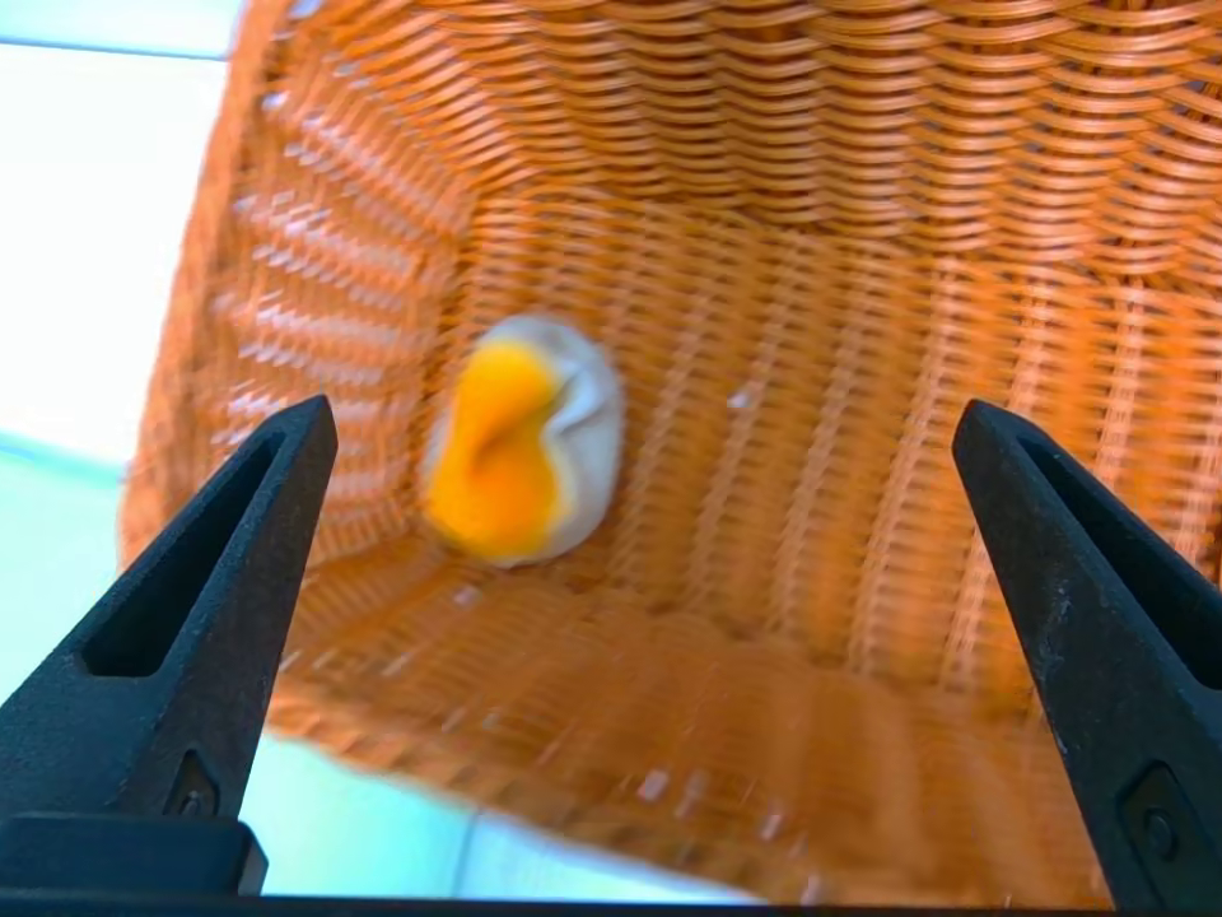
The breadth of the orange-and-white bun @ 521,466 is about 5.2 cm.
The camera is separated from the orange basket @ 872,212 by 22.6 cm.
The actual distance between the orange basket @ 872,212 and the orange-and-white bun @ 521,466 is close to 12.0 cm.
